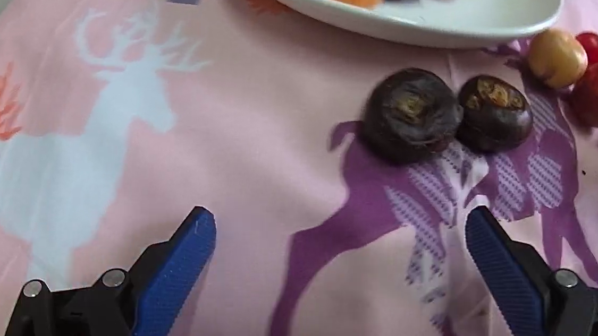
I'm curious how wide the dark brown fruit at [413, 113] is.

0.04 m

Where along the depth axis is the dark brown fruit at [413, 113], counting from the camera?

0.13 m

